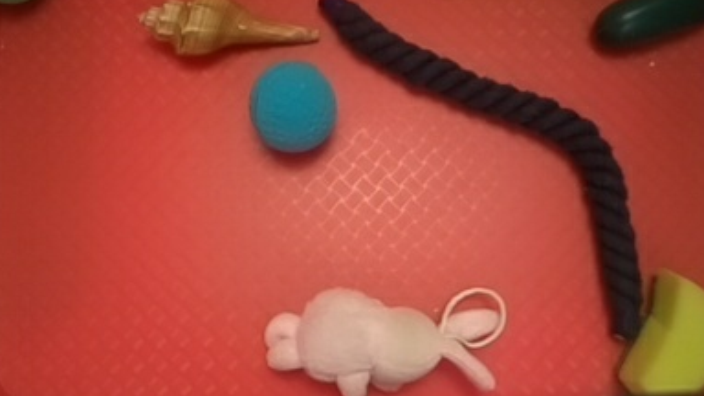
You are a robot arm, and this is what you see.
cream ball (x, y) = No cream ball visible.
red tray pixel = column 87, row 305
pixel of the conch shell = column 224, row 24
